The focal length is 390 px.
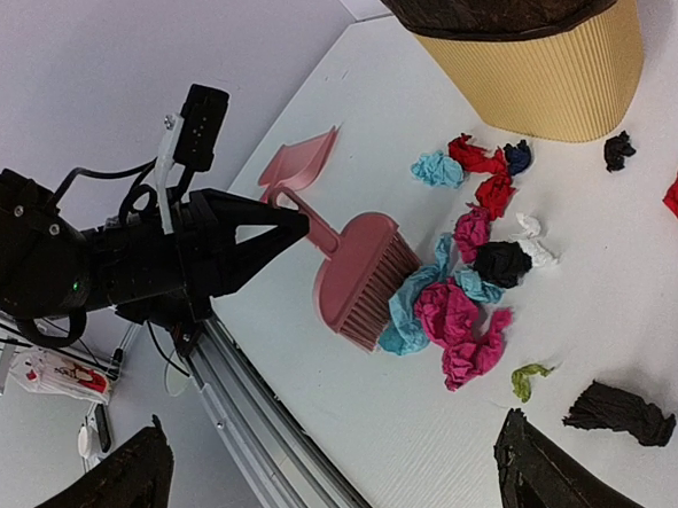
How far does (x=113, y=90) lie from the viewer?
64.6 centimetres

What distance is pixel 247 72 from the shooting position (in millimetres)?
801

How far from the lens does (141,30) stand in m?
0.64

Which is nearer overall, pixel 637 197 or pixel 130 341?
pixel 637 197

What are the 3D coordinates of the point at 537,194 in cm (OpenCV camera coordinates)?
(19.8, -5.9, 35.7)

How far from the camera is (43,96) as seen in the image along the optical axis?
564 millimetres

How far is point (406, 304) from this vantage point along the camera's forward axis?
0.36m

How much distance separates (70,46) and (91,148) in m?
0.21

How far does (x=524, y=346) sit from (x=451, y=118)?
0.32 m

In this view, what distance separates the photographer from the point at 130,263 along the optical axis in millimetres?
229

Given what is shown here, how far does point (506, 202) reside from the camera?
372mm

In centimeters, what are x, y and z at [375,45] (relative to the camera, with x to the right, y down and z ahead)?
(7.6, -42.6, 72.8)

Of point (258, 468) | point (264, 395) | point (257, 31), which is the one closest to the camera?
point (258, 468)

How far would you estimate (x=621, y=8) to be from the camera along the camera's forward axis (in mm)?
234

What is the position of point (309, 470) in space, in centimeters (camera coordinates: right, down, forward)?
(-3.1, 23.0, 37.5)

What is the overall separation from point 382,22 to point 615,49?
61.9 cm

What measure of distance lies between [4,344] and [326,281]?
2.678 ft

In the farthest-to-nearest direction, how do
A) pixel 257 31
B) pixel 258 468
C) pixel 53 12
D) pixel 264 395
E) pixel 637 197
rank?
pixel 257 31, pixel 53 12, pixel 264 395, pixel 258 468, pixel 637 197

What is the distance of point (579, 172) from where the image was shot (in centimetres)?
33.2

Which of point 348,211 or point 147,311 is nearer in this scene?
point 348,211

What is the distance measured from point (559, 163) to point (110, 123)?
2.510 feet

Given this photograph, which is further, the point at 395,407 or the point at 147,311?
the point at 147,311

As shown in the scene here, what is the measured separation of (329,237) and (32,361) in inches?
30.48
